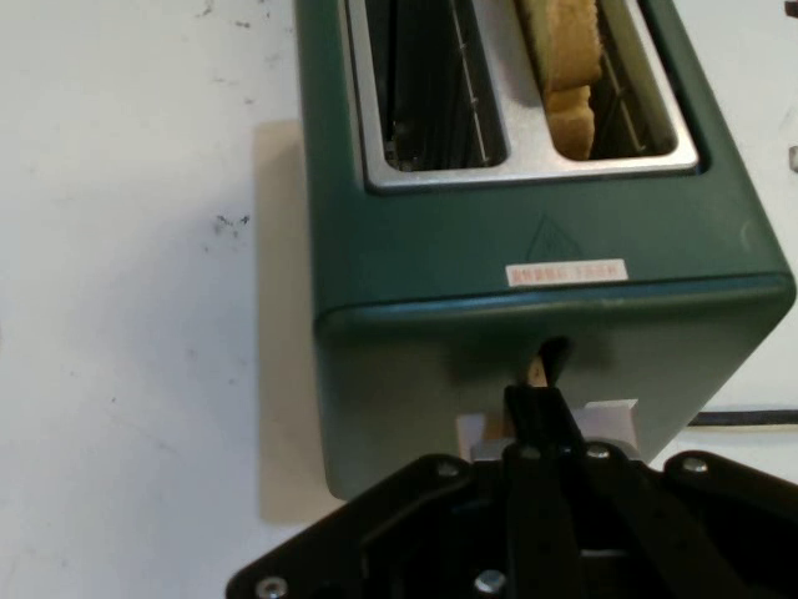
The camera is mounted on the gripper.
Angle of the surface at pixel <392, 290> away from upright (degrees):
82 deg
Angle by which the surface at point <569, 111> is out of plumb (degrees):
35 deg
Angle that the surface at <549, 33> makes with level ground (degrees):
85 deg
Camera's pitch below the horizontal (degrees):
60 deg
